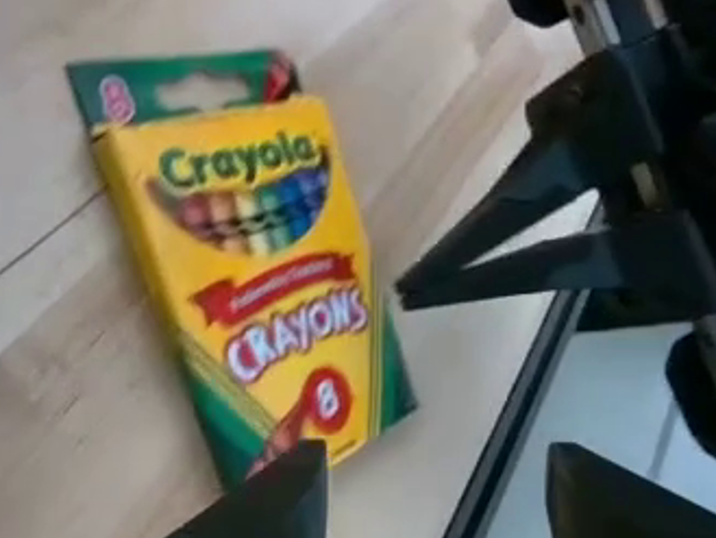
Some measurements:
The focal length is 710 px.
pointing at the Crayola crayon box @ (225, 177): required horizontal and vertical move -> Move 0.047 metres to the left and 0.035 metres up.
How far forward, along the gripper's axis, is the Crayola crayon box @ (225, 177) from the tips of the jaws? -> 0.082 metres or so.
